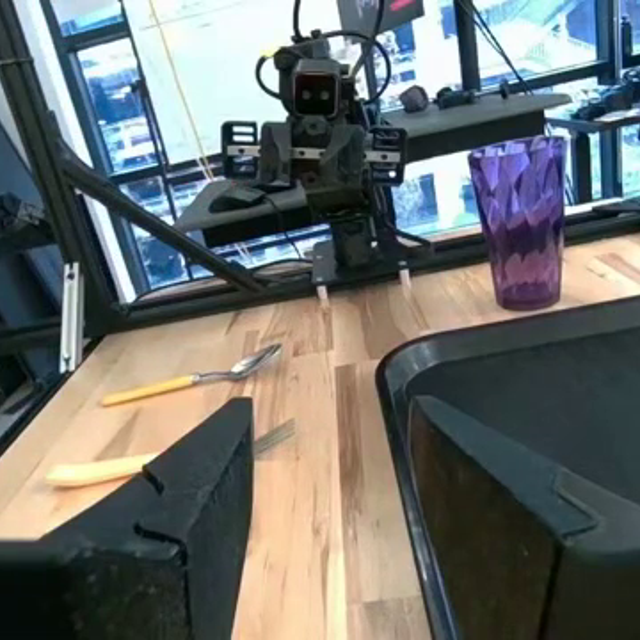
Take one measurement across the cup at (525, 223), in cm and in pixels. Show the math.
Real span: about 7.3 cm
Endpoints: (482, 223), (562, 223)
Apparent span = 562 - 482 = 80 px
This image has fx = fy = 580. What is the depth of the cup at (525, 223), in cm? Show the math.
Depth = focal length * real span / apparent span = 580 * 7.3 / 80 = 52.9 cm
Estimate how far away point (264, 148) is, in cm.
56.7
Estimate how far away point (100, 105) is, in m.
3.367
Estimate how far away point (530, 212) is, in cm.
53.8
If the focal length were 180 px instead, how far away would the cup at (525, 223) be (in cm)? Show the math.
Depth = focal length * real span / apparent span = 180 * 7.3 / 80 = 16.4 cm
